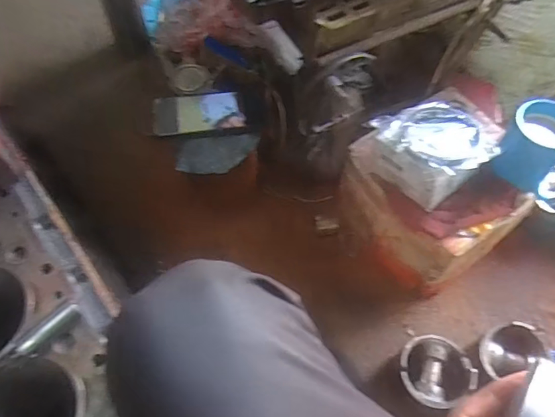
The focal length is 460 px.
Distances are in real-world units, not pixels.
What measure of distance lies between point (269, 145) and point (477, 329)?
442 mm

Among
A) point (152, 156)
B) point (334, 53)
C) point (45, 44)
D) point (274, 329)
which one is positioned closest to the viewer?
point (274, 329)

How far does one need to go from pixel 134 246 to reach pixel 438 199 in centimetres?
47.4

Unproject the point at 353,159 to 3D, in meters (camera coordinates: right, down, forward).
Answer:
(0.113, -0.072, 0.687)

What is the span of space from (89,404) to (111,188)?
47.3 centimetres

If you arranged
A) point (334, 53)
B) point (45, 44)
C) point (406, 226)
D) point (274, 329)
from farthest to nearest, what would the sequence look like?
1. point (45, 44)
2. point (406, 226)
3. point (334, 53)
4. point (274, 329)

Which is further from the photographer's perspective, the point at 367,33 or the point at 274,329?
the point at 367,33

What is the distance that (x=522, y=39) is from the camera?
0.86m

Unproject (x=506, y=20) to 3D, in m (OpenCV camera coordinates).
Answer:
(0.416, -0.340, 0.847)

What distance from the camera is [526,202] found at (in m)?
0.65

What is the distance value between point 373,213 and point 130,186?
41.8 centimetres

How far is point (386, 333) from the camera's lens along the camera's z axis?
720 millimetres

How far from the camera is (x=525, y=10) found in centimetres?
83.3

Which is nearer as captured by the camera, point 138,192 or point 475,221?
point 475,221

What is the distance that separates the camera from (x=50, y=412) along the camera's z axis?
19.73 inches

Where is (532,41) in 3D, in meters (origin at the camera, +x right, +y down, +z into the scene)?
(0.470, -0.307, 0.861)

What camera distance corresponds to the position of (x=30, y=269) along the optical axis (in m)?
0.44

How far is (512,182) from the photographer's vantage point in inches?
25.65

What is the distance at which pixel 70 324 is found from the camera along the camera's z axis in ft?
1.31

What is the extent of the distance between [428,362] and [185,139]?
0.46 metres

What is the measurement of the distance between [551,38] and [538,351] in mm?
563

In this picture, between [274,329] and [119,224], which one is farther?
[119,224]

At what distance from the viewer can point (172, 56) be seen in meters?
0.96
